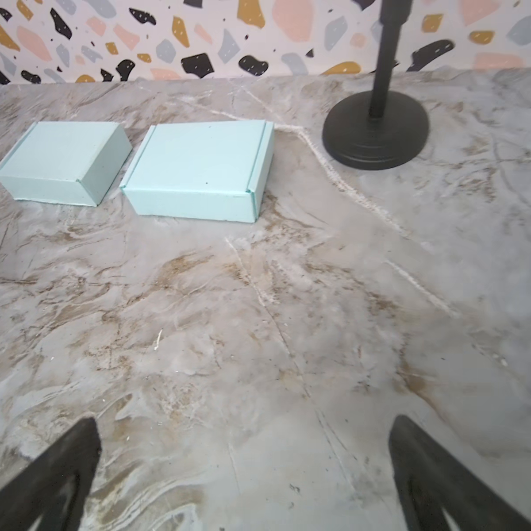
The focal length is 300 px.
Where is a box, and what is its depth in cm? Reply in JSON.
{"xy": [63, 163], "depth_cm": 38.0}
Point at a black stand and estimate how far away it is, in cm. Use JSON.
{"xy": [375, 124], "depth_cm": 32.9}
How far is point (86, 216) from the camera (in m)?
0.383
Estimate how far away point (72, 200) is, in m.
0.390
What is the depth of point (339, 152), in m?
0.333
